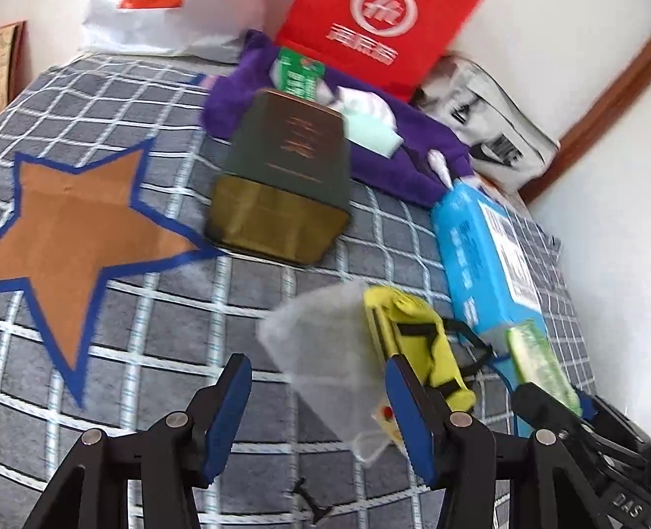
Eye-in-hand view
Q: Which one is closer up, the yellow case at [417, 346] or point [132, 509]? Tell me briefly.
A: Of point [132, 509] and the yellow case at [417, 346], the one nearer the lens is point [132, 509].
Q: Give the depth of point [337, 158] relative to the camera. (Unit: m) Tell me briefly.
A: From where the picture was taken, point [337, 158] is about 0.188 metres away.
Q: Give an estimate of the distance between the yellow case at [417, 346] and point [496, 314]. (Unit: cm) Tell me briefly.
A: As the crow flies, the yellow case at [417, 346] to point [496, 314] is 7.4 centimetres.
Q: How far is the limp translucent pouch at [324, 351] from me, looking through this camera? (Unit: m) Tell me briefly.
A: The depth of the limp translucent pouch at [324, 351] is 0.181 metres.
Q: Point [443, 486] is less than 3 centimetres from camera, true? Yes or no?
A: No
